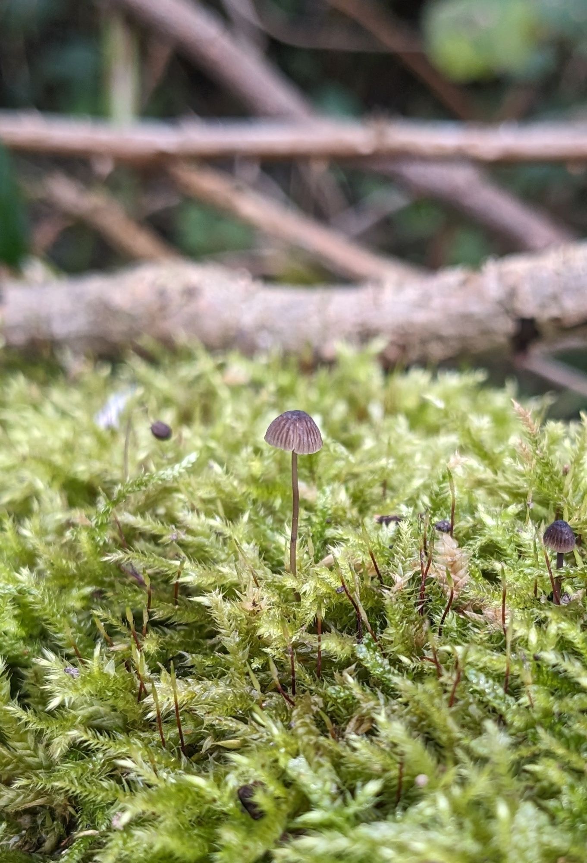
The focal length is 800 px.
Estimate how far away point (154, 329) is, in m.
0.211
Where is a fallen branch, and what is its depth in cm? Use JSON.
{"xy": [287, 224], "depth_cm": 32.6}
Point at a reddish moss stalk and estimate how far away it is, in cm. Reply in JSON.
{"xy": [177, 711], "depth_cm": 9.8}
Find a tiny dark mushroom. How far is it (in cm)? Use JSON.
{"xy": [296, 443], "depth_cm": 11.1}
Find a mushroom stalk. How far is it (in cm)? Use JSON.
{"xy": [294, 514], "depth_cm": 10.8}
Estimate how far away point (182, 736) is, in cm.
9.9
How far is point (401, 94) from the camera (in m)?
0.479
